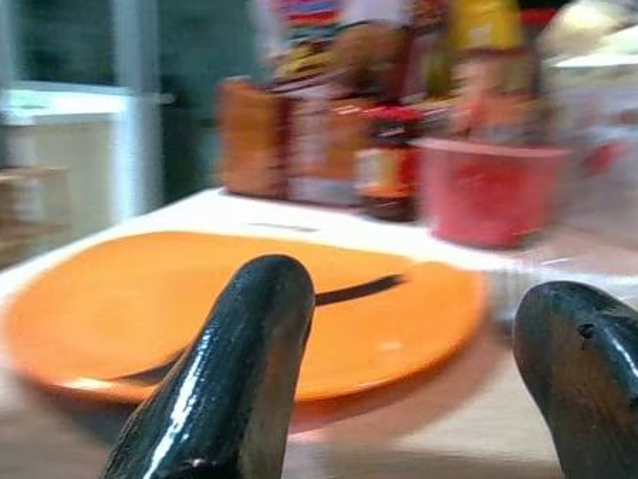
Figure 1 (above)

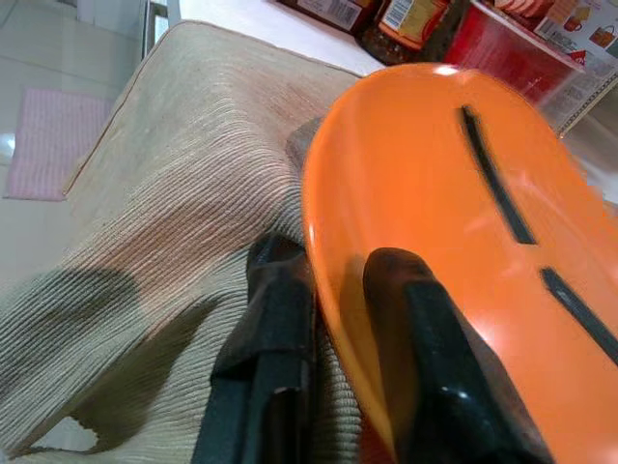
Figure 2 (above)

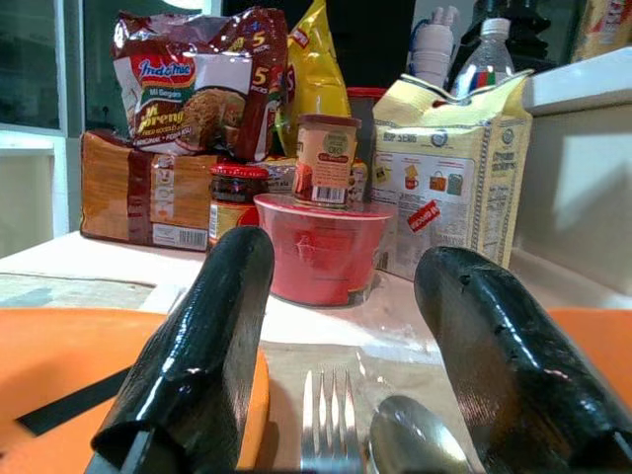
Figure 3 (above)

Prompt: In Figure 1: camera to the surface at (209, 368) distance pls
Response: From where the picture was taken, the surface at (209, 368) is about 7 centimetres away.

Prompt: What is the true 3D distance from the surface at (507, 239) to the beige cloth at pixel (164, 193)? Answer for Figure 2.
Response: The straight-line distance between the surface at (507, 239) and the beige cloth at pixel (164, 193) is 14 centimetres.

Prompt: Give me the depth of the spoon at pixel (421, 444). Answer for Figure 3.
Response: Looking through the camera, the spoon at pixel (421, 444) is about 17 centimetres away.

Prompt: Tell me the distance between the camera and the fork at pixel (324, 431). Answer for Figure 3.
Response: The fork at pixel (324, 431) sits 18 centimetres from the camera.

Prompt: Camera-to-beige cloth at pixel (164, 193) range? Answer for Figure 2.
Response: The camera sees the beige cloth at pixel (164, 193) at a depth of 11 centimetres.

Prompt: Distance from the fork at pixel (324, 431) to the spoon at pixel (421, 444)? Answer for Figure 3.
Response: A straight line from the spoon at pixel (421, 444) to the fork at pixel (324, 431) would be 4 centimetres long.

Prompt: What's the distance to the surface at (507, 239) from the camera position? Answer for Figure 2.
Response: The surface at (507, 239) sits 17 centimetres from the camera.

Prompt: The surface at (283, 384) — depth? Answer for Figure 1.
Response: The camera is separated from the surface at (283, 384) by 8 centimetres.

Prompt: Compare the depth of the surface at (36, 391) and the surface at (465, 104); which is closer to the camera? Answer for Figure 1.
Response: Of the surface at (465, 104) and the surface at (36, 391), the one nearer the lens is the surface at (36, 391).

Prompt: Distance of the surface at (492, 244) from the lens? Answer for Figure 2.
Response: The distance from the camera to the surface at (492, 244) is 16 centimetres.

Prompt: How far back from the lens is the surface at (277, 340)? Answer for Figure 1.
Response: The surface at (277, 340) appears at a camera distance of 8 centimetres.

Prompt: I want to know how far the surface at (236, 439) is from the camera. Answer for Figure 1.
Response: Measured from the camera, the surface at (236, 439) is 6 centimetres away.

